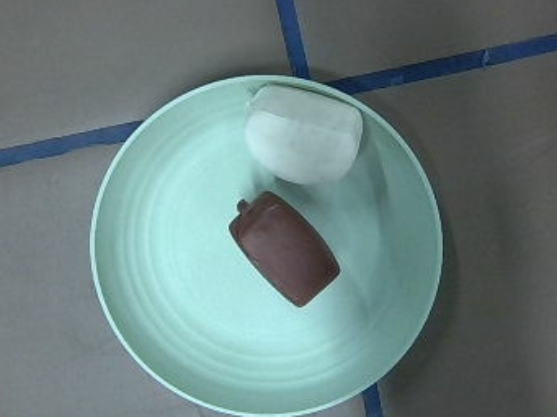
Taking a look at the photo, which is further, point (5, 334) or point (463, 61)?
point (5, 334)

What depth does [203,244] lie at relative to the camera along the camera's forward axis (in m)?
0.456

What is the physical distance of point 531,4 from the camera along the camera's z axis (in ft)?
1.397

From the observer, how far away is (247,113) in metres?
0.414

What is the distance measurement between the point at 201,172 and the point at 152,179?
0.028 meters

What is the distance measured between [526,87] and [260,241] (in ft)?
0.592

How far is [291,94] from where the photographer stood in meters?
0.411

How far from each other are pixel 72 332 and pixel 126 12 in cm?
19.6

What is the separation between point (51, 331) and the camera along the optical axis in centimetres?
47.6

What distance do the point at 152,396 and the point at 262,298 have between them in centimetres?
9.4

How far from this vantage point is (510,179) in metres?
0.445

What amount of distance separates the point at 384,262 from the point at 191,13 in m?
0.184

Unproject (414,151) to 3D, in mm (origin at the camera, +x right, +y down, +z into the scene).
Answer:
(81, -34, 445)

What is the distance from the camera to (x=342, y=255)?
0.454m

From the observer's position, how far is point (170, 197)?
1.474 ft

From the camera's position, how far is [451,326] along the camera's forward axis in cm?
46.3

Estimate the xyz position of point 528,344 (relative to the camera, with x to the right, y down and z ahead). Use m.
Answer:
(0.155, 0.084, 0.463)

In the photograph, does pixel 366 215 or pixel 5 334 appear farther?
pixel 5 334

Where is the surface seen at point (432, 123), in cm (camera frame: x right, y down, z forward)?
(9.1, -5.0, 44.2)

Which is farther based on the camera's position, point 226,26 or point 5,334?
point 5,334

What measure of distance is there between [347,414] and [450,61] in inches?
8.91
